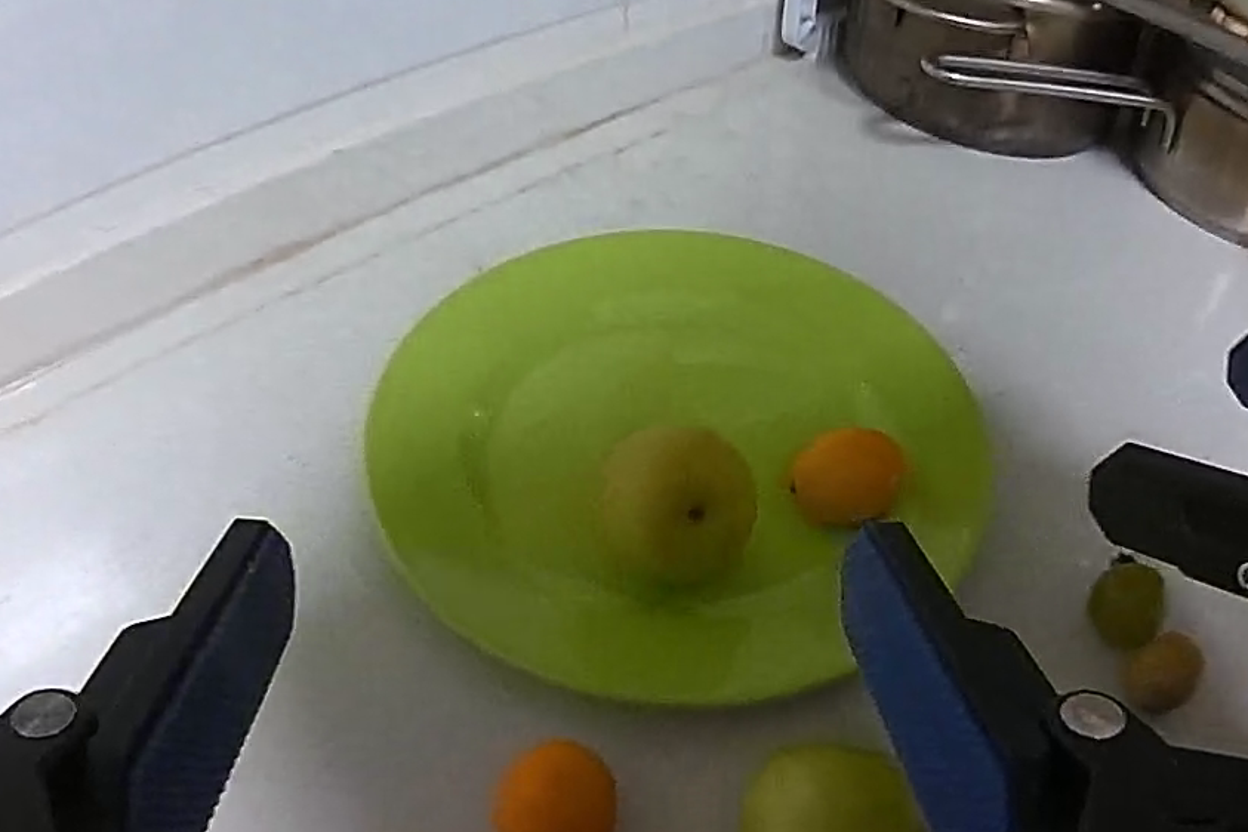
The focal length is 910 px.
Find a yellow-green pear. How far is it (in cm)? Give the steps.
Position in the image: (678, 507)
Endpoints: (597, 506), (757, 506)
Size in the image = 757 - 597 = 160 px
Actual size ≈ 4.8 cm
Depth = focal length * actual size / size in the image = 910 * 4.8 / 160 = 27.3 cm
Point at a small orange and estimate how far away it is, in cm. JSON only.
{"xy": [849, 477], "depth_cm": 27.9}
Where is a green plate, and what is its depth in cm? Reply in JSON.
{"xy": [549, 625], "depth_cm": 25.5}
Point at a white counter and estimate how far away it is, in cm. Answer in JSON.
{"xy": [135, 477], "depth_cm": 31.7}
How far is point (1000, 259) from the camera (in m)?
0.42
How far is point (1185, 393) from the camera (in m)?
0.34
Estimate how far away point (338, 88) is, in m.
0.42
